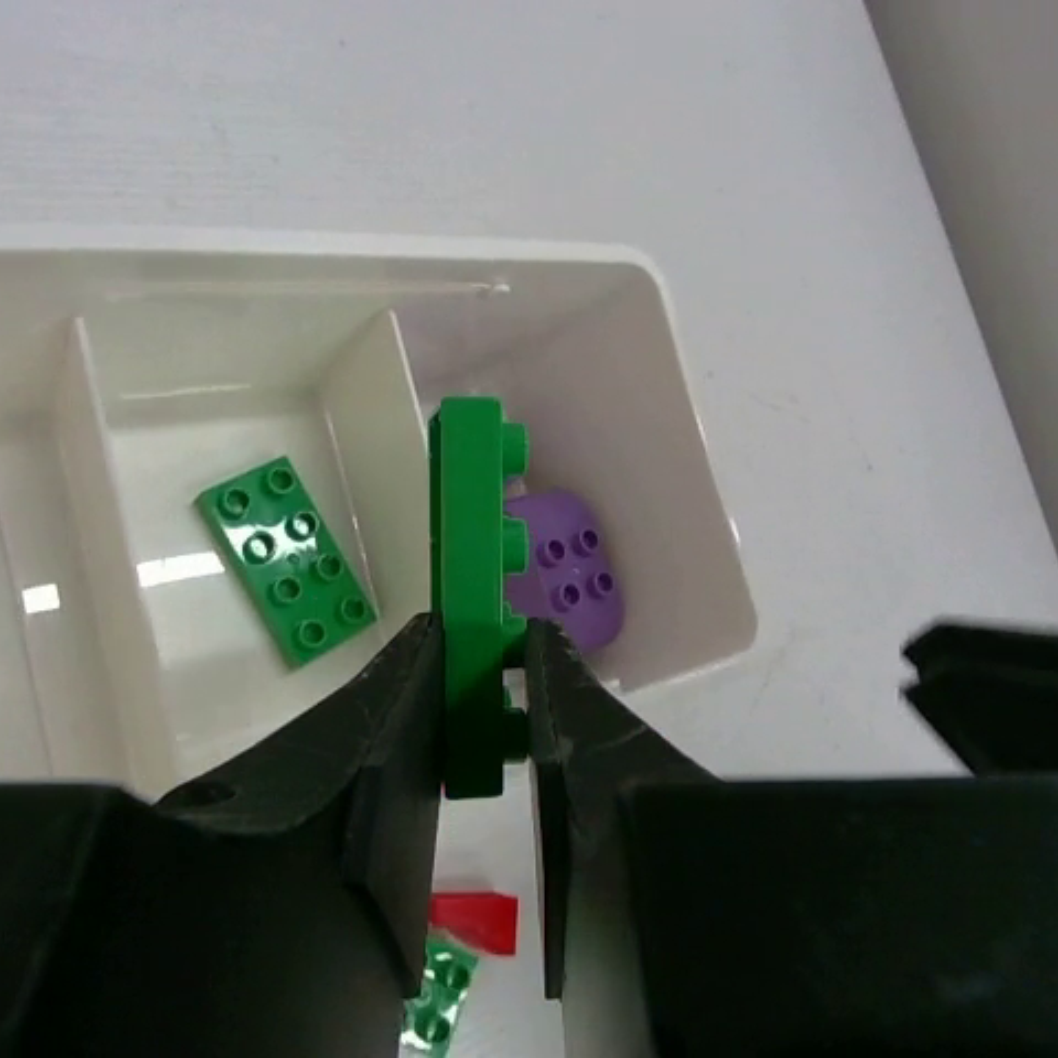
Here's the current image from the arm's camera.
- If the square green lego at [276, 545] stays put, which way does the purple lego at [565, 585] go to reach it, right or left?
= left
- is a 2 inches opening between the fingers too small for the square green lego at [276, 545]?
= No
